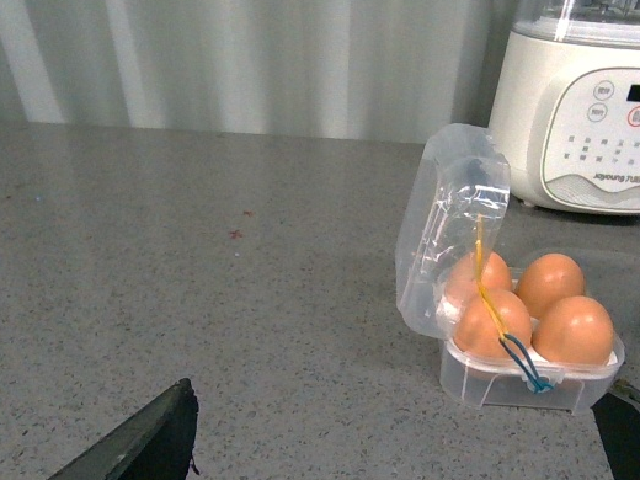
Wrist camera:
**Question:** How far must the arm move sideways so the gripper is aligned with the egg at pixel (572,335) (millimetres)?
**Answer:** Probably 104 mm right.

**Question:** Along the approach vector, what's the offset from the TCP to the egg at pixel (572,335) (millimetres)?
**Answer:** Approximately 129 mm.

